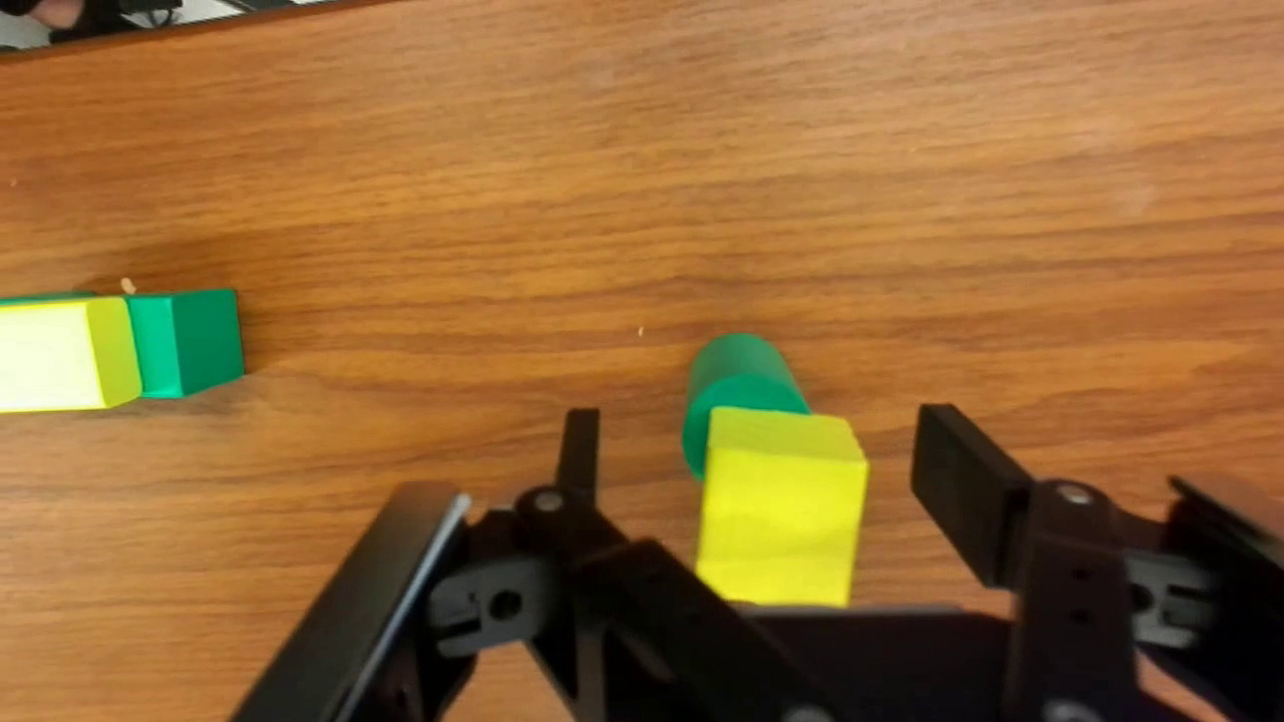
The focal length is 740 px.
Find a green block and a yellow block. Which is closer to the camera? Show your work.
Green block: pixel (185, 322), depth: about 21.2 cm
Yellow block: pixel (786, 467), depth: about 14.1 cm
Depths: 14.1 < 21.2
Closer: yellow block
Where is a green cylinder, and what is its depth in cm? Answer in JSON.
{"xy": [742, 377], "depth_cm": 17.3}
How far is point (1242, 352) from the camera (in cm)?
21.5
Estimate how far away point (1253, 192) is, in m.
0.21
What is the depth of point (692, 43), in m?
0.21
